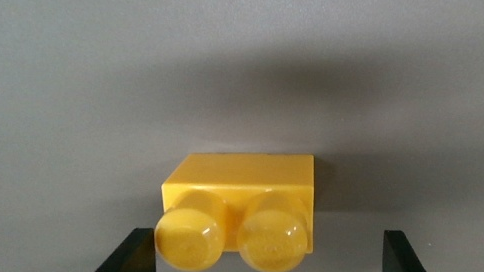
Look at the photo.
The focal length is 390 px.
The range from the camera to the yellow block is 15.6cm.
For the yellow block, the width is 5.7cm.
